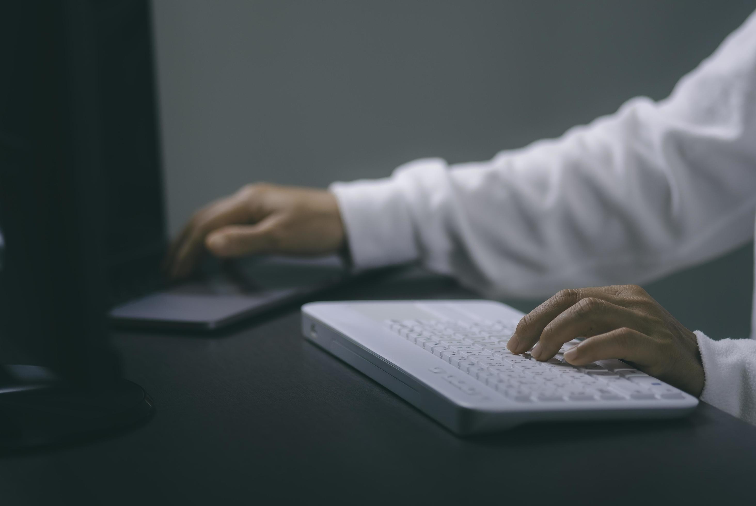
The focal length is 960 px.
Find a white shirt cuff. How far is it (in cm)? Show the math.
Position in the image: (376, 222)
Edges: (354, 181), (398, 263)
Apparent span = sqrt((398 - 354)^2 + (263 - 181)^2) = 93 px
Actual span: about 9.4 cm
Distance = focal length * actual span / apparent span = 960 * 9.4 / 93 = 97.0 cm
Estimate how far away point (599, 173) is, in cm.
98.6
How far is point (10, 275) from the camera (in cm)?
51.7
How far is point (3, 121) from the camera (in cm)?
50.3
